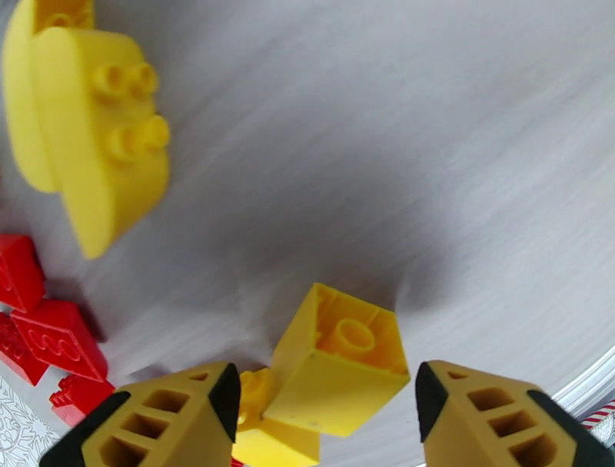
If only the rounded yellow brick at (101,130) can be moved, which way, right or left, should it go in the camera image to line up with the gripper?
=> Right
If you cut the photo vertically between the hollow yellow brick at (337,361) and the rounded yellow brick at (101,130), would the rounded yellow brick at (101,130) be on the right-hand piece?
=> No
